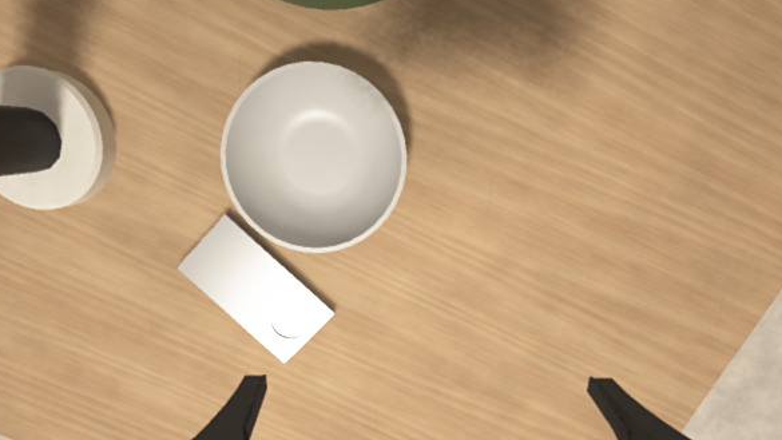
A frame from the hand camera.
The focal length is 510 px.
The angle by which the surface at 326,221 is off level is 44°.
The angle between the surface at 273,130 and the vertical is 56°.
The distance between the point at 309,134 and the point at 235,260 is 9.9 cm.
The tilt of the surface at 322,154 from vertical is 90°.
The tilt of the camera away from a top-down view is 9°.
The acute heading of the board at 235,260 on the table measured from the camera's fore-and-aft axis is 42°.
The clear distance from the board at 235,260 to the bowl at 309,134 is 2.3 cm.
